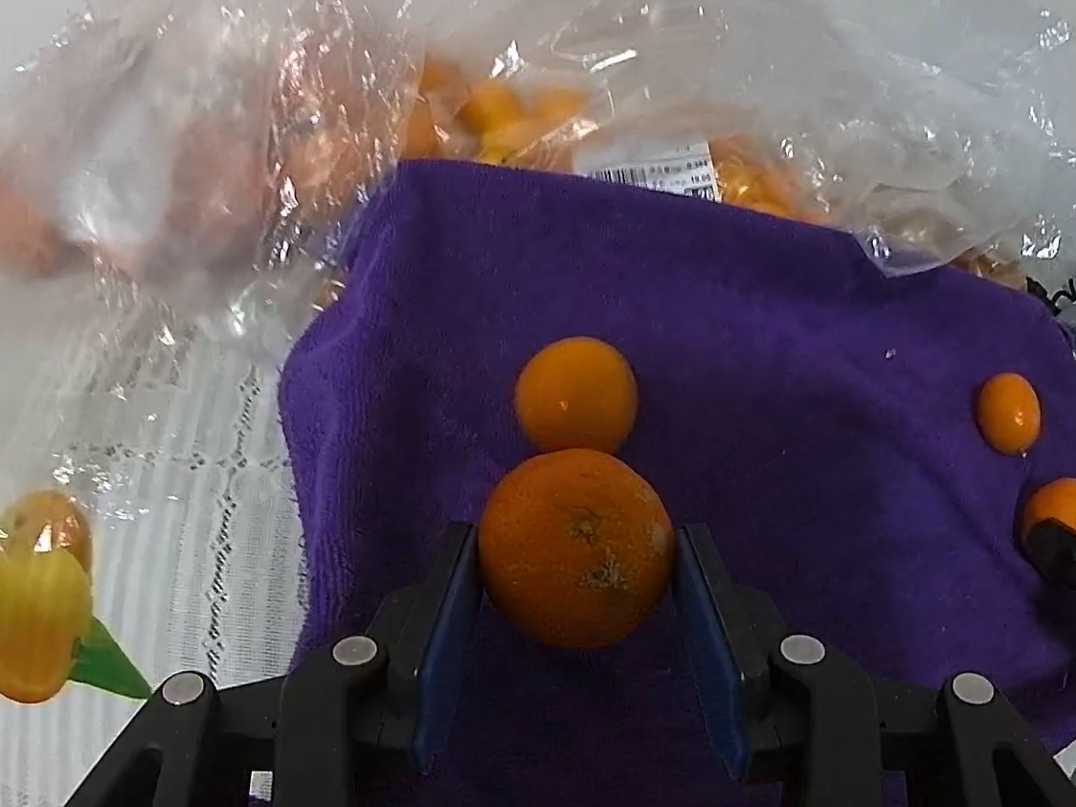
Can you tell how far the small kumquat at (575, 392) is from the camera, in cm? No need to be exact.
15 centimetres

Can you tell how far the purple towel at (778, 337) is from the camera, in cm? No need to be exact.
22 centimetres

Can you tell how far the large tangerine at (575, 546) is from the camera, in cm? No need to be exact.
10 centimetres

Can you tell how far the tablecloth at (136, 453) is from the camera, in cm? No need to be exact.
14 centimetres

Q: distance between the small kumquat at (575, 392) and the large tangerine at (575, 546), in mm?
55 millimetres

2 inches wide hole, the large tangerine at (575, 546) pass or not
yes

